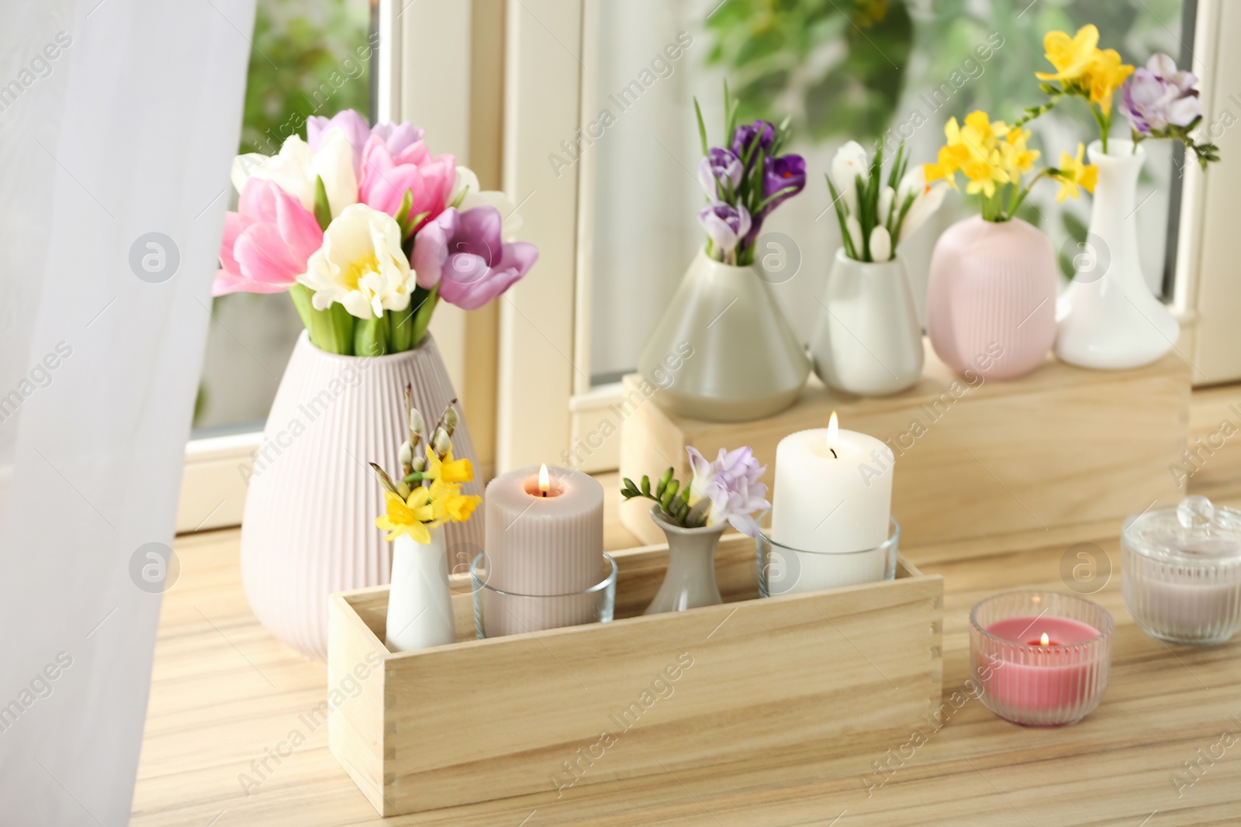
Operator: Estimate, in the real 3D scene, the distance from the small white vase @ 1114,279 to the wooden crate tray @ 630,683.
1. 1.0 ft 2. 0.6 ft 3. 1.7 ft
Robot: 3. 1.7 ft
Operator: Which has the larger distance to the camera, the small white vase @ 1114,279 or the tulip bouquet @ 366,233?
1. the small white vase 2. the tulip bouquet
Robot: 1. the small white vase
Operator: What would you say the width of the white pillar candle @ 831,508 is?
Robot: 0.2 ft
